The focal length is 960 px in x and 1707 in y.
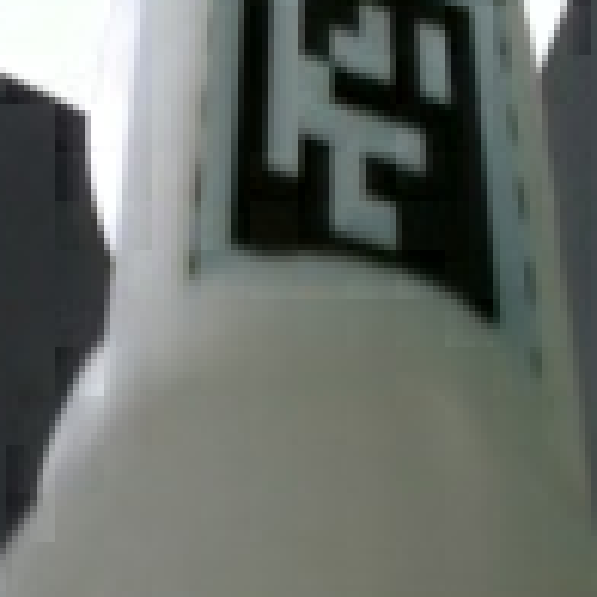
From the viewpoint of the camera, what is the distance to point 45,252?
24.4 centimetres

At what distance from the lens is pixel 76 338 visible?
25.6 cm

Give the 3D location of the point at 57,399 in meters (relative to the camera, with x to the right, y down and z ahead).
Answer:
(-0.067, 0.016, 0.264)

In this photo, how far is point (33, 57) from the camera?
187 mm

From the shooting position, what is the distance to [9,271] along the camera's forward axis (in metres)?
0.25

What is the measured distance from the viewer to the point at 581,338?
273 mm

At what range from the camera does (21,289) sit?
0.815 feet

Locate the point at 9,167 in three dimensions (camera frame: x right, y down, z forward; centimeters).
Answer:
(-7.2, -1.8, 23.4)

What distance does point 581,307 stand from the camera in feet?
0.88

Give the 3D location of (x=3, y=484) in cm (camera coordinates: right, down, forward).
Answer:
(-8.6, 3.1, 27.4)

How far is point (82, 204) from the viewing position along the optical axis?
9.42 inches

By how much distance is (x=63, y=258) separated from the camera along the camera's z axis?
0.806ft
